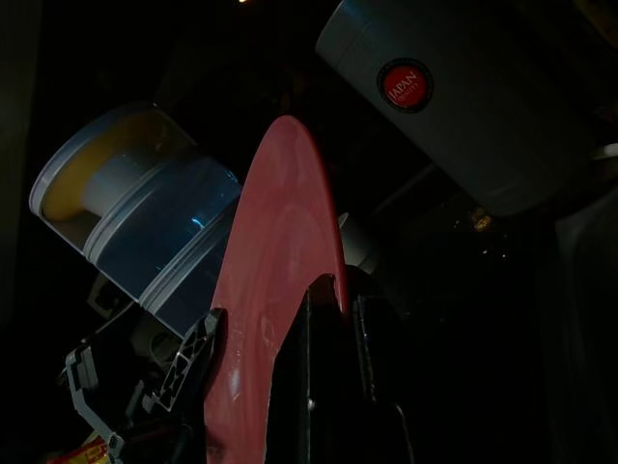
Comparing the spot at pixel x=569, y=345 and the spot at pixel x=256, y=325, the smaller distance from the camera belongs to the spot at pixel x=256, y=325.
Seen from the camera, the spot at pixel x=69, y=207 lies at a depth of 504 mm.
Looking through the camera, the spot at pixel x=560, y=143 is about 319 mm away.
The estimated distance from the spot at pixel x=603, y=229 to the spot at pixel x=69, y=207 is 584 mm.
Of the pair the spot at pixel x=312, y=412 and the spot at pixel x=603, y=229, the one farther out is the spot at pixel x=603, y=229.
